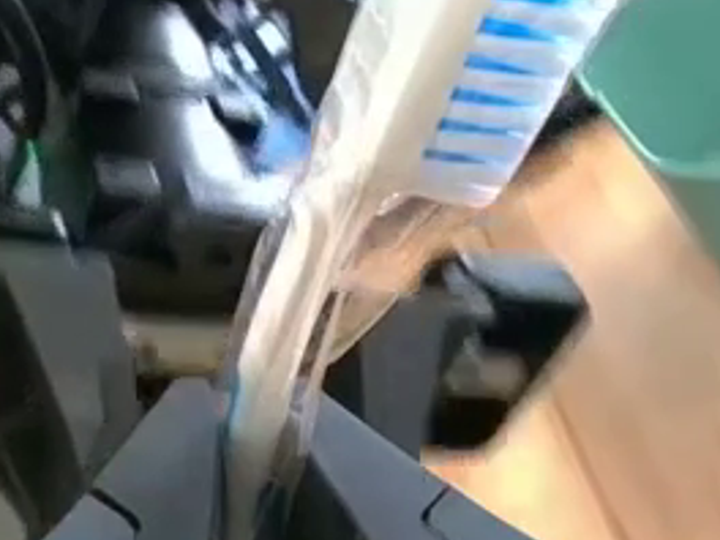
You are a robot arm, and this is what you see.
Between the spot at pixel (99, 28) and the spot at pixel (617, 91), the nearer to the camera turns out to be the spot at pixel (99, 28).
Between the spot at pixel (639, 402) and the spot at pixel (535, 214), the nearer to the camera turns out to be the spot at pixel (639, 402).
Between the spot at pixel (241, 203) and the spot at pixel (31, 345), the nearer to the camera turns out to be the spot at pixel (31, 345).
